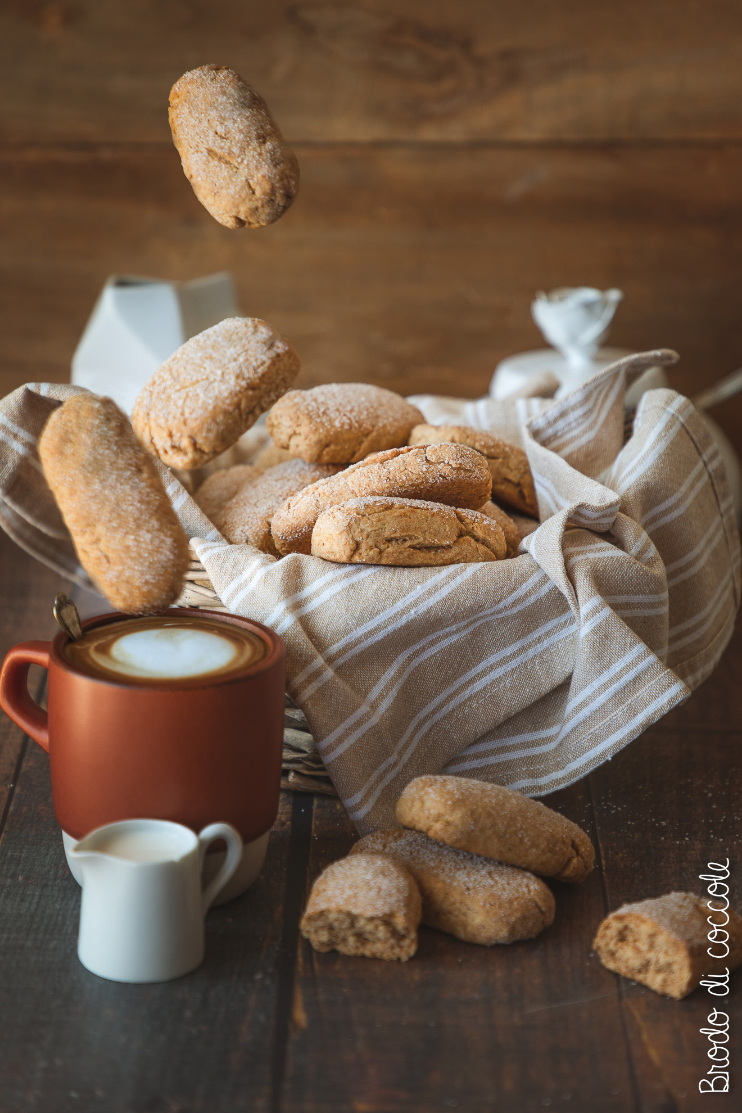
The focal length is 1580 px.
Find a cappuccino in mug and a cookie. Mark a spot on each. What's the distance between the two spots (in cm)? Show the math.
Cappuccino in mug: at (164, 650), depth ≈ 56.0 cm
Cookie: at (387, 482), depth ≈ 63.4 cm
Gap across the image ≈ 10.2 cm
Depth gap = 63.4 - 56.0 = 7.4 cm
Distance = sqrt(gap across the image^2 + depth gap^2) = sqrt(10.2^2 + 7.4^2) = 12.6 cm
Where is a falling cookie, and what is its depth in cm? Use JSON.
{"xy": [231, 148], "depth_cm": 58.1}
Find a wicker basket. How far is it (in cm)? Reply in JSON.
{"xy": [294, 718], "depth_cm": 62.4}
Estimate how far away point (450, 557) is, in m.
0.623
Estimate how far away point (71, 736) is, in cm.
55.0
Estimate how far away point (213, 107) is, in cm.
58.5
